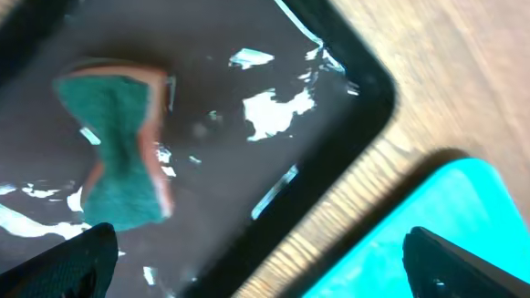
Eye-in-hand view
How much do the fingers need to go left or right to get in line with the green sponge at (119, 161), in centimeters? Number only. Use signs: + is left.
+7.8
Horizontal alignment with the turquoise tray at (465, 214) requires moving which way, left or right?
right
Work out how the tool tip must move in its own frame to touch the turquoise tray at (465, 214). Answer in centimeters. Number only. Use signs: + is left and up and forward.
[-20.2, -12.5, +15.4]
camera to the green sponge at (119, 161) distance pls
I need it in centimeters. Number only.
16.5
